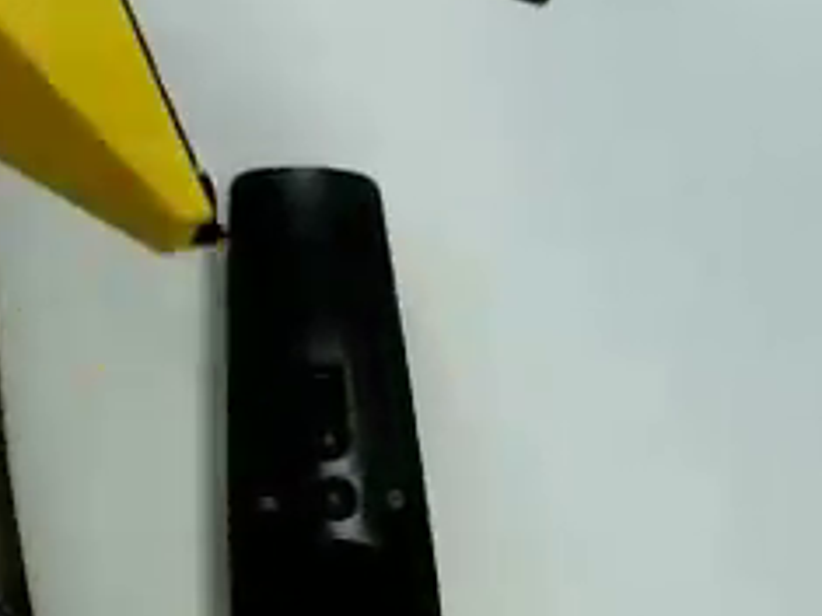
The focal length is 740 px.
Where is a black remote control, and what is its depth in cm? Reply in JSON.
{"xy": [334, 568], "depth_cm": 11.7}
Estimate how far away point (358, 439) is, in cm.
12.9
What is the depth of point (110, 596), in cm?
13.4
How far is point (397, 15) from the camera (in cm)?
23.9
